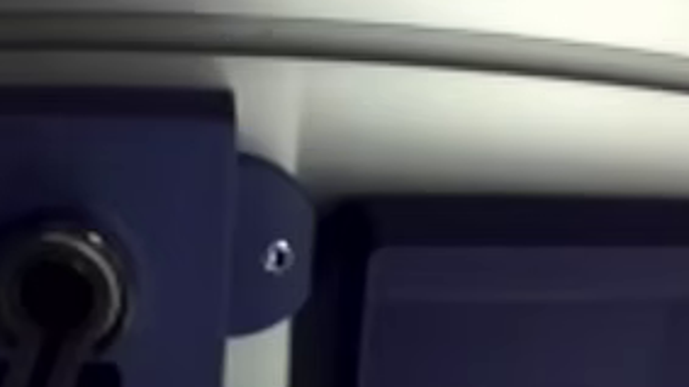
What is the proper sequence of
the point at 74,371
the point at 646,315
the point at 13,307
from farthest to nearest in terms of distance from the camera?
the point at 646,315 → the point at 13,307 → the point at 74,371

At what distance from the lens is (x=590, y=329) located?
0.798ft

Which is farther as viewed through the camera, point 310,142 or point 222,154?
point 310,142

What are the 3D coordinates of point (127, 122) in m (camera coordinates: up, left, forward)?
(0.015, 0.044, 0.189)

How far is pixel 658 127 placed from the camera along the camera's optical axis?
23.1cm

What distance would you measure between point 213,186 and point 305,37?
0.045m

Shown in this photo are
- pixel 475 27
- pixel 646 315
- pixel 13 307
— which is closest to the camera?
pixel 13 307

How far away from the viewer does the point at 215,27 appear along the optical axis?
0.212m

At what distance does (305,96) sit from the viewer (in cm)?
21.7

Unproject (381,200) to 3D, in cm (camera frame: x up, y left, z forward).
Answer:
(-0.2, -0.9, 22.2)

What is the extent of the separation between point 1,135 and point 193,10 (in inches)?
2.01

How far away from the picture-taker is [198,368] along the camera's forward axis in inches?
8.24

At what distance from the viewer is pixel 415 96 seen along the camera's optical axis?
0.721ft

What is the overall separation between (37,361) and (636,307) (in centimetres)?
15.9

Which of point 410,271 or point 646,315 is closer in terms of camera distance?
point 410,271

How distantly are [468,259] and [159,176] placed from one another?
6.9 centimetres

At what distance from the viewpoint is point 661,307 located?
0.244 metres

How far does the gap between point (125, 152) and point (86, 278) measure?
28mm

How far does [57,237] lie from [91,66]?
4.2 cm

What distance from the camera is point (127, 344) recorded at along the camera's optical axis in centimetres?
20.5

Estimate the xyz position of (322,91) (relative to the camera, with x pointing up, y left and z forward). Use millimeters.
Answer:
(24, 5, 216)

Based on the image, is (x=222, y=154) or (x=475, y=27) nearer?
(x=222, y=154)

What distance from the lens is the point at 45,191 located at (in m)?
0.191
